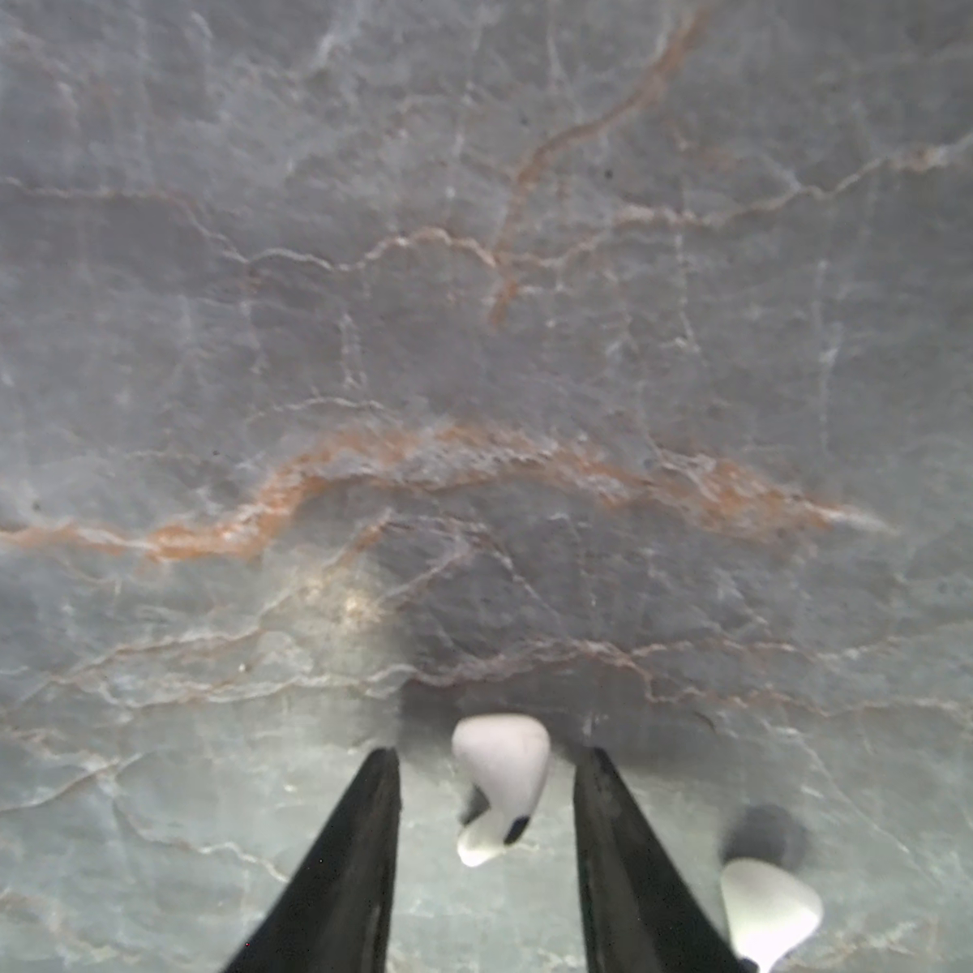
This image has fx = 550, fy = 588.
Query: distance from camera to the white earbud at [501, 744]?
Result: 3.8 inches
